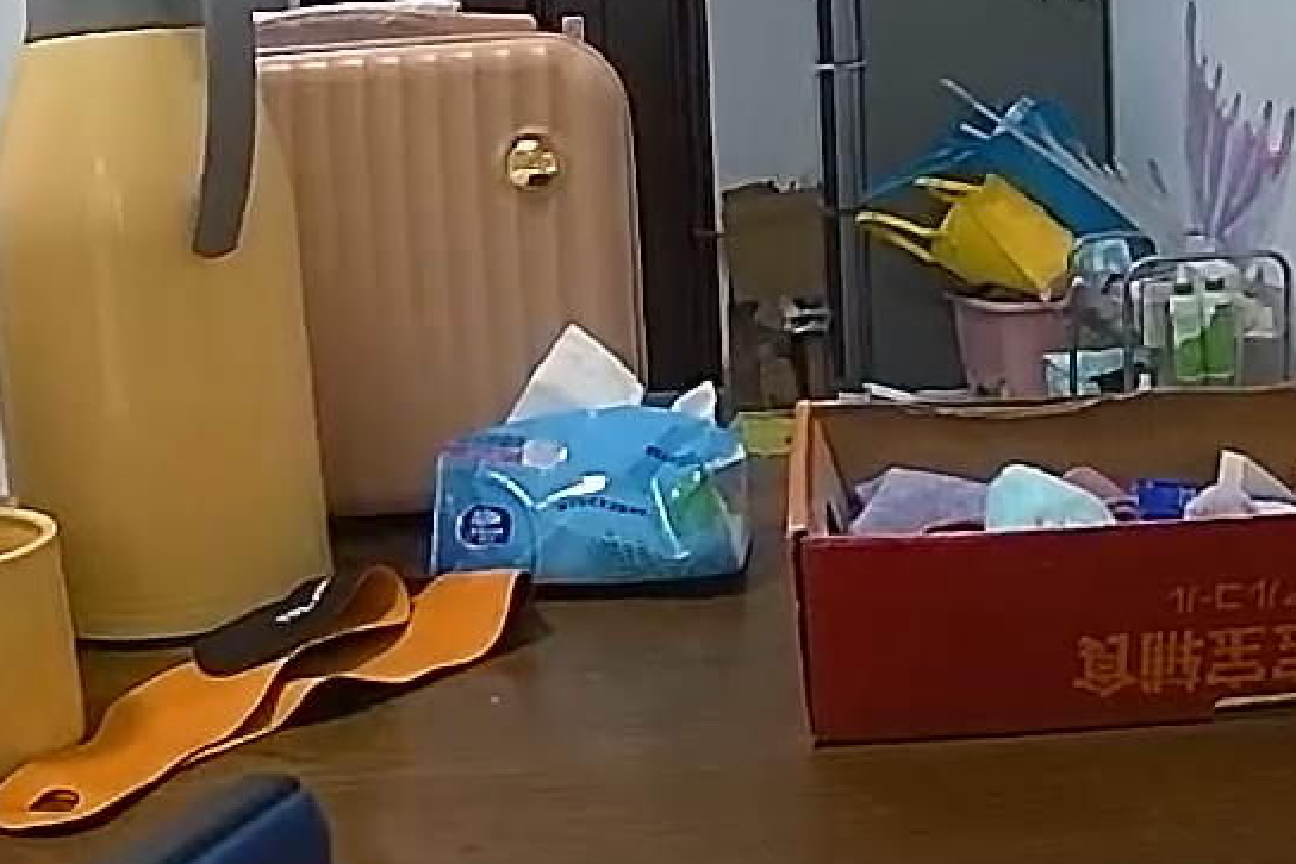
the blue packet near (584, 498) grasp width ... 7.5 cm.
front-most of the blue packet near (584, 498), the red box ... The red box.
measured distance the red box near (1089, 629) to the blue packet near (584, 498) ... 25.9 cm.
the blue packet near (584, 498) measured length ... 12.9 cm.
